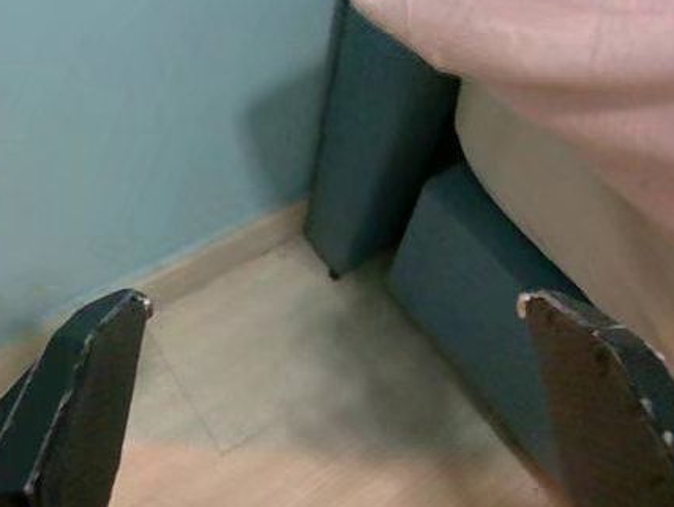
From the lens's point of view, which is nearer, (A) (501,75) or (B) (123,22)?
(A) (501,75)

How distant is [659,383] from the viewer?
8.2 cm

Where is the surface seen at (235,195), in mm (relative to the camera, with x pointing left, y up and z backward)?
(116, 67, -722)

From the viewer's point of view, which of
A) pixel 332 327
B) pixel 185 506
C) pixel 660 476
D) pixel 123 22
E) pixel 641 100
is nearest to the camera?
pixel 660 476

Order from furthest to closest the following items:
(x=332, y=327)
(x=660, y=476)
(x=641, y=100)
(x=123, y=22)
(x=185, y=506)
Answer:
(x=332, y=327) > (x=185, y=506) > (x=123, y=22) > (x=641, y=100) > (x=660, y=476)

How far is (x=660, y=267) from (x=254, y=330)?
1.575ft

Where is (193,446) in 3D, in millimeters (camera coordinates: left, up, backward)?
(149, -198, -664)

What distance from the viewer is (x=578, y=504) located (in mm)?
95

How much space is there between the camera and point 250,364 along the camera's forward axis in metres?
0.73

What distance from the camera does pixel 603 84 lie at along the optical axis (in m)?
0.33

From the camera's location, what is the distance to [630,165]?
0.34 metres

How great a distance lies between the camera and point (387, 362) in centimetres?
77.1

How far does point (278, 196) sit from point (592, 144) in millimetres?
480

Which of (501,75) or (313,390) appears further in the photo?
(313,390)

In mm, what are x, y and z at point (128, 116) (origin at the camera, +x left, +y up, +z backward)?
(169, 111, -502)

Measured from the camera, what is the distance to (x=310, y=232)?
0.80m

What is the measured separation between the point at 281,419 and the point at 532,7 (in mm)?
507

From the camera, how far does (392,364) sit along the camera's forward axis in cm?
77.1

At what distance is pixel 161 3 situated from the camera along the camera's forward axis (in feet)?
1.45

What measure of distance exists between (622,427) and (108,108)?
47.4 cm

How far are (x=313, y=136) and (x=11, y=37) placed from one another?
0.38 metres

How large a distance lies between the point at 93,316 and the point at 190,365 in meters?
0.65

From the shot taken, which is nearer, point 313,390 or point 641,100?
point 641,100
